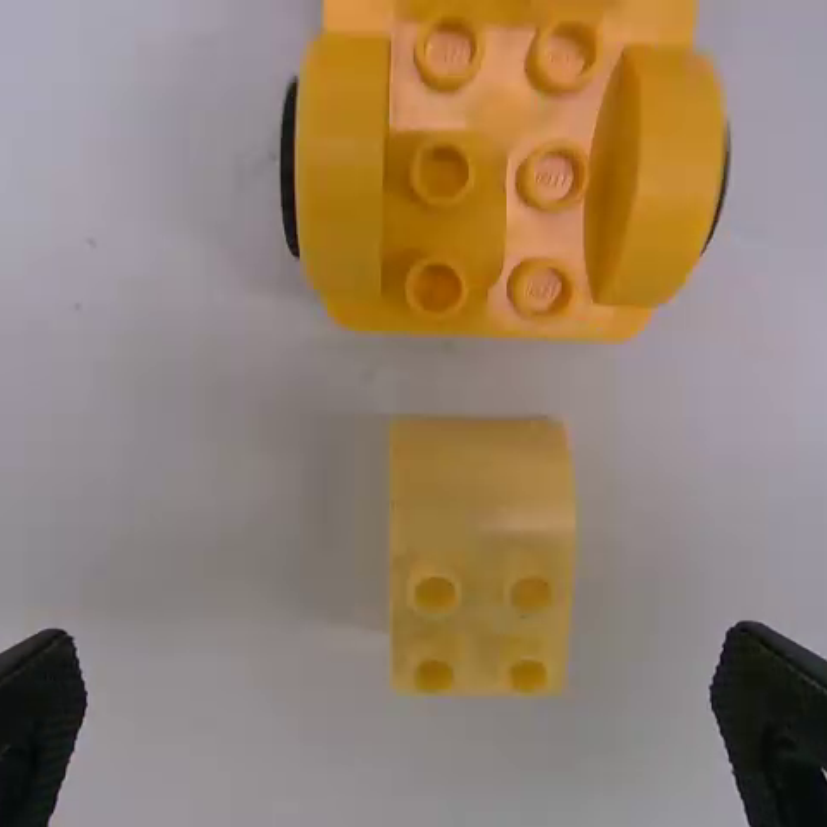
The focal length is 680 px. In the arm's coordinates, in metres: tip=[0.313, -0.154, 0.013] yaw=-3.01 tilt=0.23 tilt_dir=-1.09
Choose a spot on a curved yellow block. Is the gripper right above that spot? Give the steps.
Curved yellow block: pixel (485, 552)
Going straight down, the gripper lands at: (409, 598)
Error right in the picture ~ 0.013 m
Error up in the picture ~ 0.007 m
Picture right, in the arm's axes = (cos(yaw), sin(yaw)) = (cos(-3.01), sin(-3.01)) = (-0.991, -0.131)
Picture up, in the arm's axes = (-sin(yaw), cos(yaw)) = (0.131, -0.991)
Move = error right * picture right + error up * picture up = 0.013 * (-0.991, -0.131) + 0.007 * (0.131, -0.991) = (-0.012, -0.009) m
New position = tip + move = (0.313, -0.154) + (-0.012, -0.009) = (0.301, -0.163) m
Distance to move = sqrt((-0.012)**2 + (-0.009)**2) = 0.015 m
Lined up (within 0.02 m)? 0.015 < 0.02, so yes
